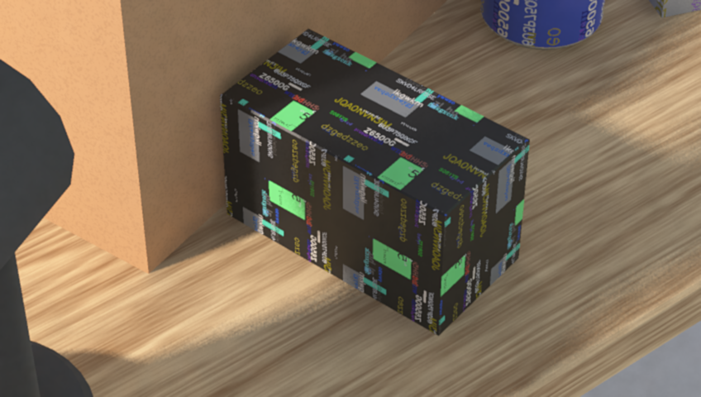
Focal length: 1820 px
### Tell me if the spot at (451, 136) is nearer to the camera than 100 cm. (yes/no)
Yes.

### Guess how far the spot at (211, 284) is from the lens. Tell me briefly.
Around 84.3 cm.

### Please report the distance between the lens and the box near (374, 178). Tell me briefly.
The camera is 78.5 cm from the box near (374, 178).

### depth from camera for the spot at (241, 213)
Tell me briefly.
Its depth is about 86.7 cm.

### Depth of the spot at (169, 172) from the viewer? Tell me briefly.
82.6 cm from the camera.

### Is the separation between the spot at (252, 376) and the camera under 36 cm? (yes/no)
No.

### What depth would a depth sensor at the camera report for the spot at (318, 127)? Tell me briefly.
Estimated at 80.8 cm.

